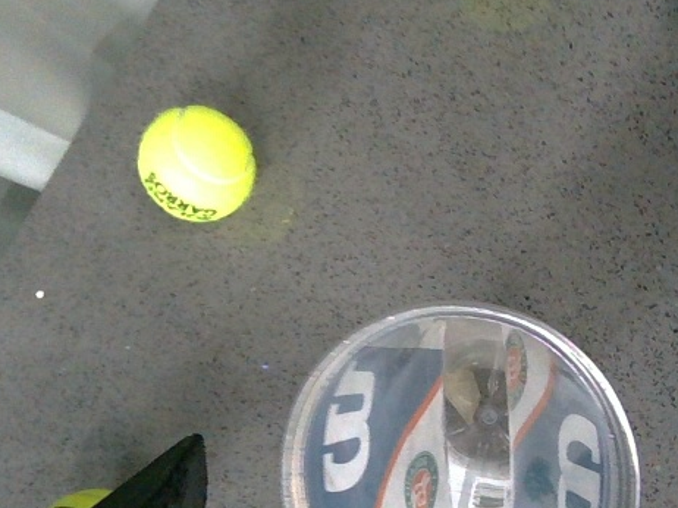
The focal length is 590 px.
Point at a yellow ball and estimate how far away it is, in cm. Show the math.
Location: (195, 151)
Edges: (138, 163), (254, 163)
Size in pixels = 254 - 138 = 116 px
Physical size ≈ 6.8 cm
Distance = focal length × physical size / size in pixels = 590 × 6.8 / 116 = 34.6 cm
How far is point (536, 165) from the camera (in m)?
0.343
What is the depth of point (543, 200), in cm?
34.0
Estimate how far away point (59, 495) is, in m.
0.406
